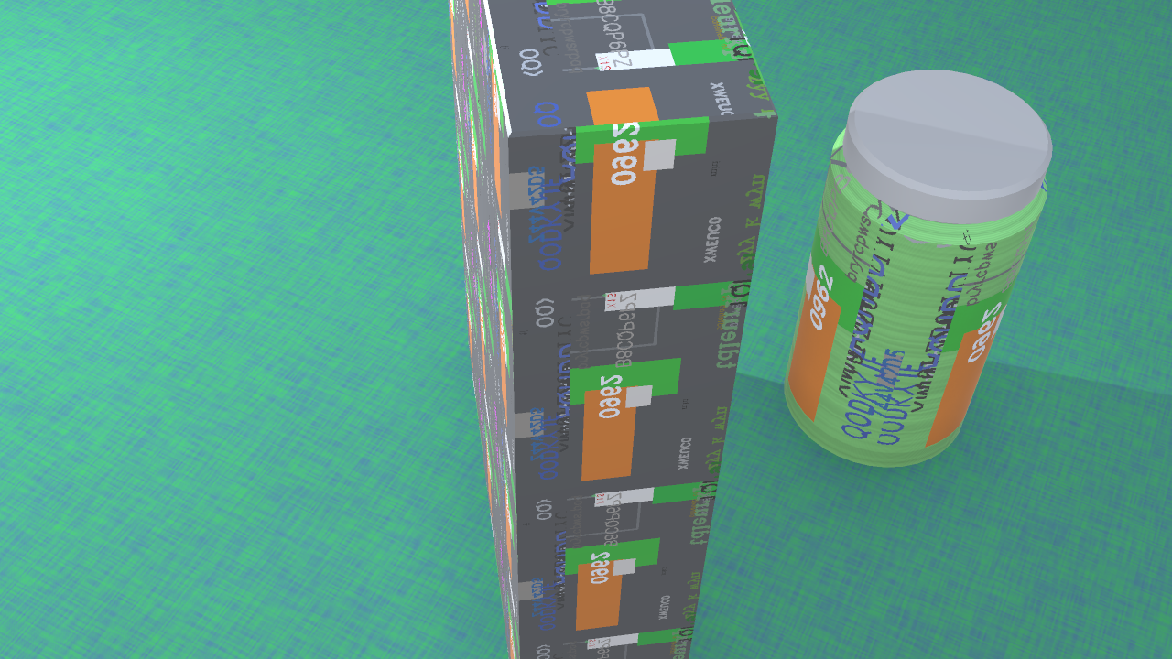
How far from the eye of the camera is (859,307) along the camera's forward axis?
49.5cm

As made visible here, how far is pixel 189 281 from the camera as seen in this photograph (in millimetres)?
622

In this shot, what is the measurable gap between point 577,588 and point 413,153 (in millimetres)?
353

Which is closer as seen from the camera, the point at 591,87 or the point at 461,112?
the point at 591,87

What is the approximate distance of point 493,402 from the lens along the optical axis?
1.376 feet

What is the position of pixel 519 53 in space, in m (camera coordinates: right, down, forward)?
(-0.014, -0.057, 0.279)

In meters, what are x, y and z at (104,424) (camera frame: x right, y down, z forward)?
(-0.203, 0.040, 0.565)

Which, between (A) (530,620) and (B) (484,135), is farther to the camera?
(A) (530,620)

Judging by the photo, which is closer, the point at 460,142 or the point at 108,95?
the point at 460,142

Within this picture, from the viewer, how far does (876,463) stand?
551mm

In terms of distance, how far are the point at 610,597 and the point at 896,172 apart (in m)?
0.174

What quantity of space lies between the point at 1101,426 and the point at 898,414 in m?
0.112

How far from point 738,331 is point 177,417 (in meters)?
0.330

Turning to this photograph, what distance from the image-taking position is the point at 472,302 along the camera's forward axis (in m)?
0.507

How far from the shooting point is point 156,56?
29.05 inches

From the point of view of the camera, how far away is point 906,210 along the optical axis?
18.01 inches

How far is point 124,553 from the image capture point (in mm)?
522
